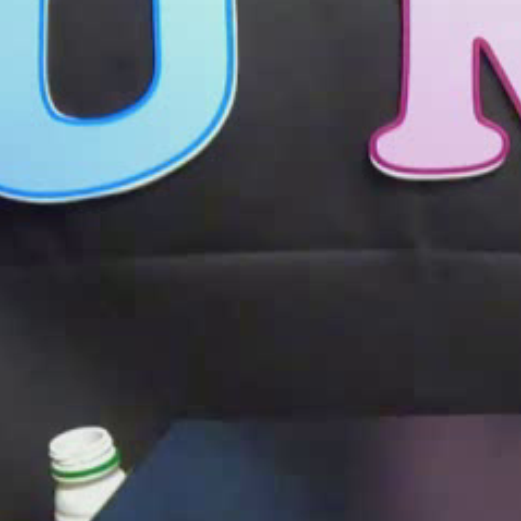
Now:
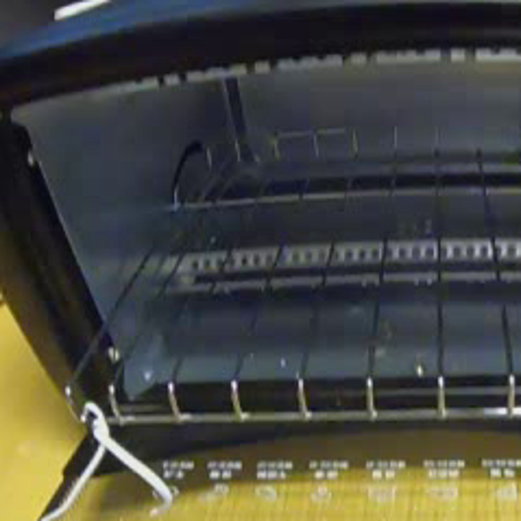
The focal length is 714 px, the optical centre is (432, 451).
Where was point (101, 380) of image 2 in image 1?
out of view
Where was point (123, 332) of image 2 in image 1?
out of view
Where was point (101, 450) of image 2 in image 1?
out of view
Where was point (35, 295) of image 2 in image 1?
out of view
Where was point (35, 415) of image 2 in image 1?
out of view
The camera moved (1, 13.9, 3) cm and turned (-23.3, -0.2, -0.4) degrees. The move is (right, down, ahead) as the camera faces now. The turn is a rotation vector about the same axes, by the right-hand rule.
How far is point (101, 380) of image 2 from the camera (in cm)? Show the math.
In image 1: out of view, so can't triangulate
Estimated depth ≈ 25.0 cm
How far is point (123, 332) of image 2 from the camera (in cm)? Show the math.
In image 1: out of view, so can't triangulate
Estimated depth ≈ 25.8 cm
